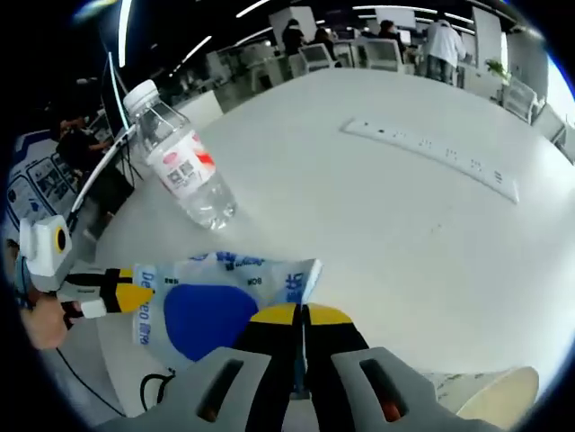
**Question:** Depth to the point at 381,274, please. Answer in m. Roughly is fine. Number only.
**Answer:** 0.13

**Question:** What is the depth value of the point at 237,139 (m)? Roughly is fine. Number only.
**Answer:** 0.35

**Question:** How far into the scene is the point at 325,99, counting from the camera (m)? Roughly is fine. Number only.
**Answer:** 0.38

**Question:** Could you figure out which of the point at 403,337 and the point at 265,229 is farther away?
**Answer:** point at 265,229

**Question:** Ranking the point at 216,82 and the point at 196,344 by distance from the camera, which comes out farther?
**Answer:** point at 216,82

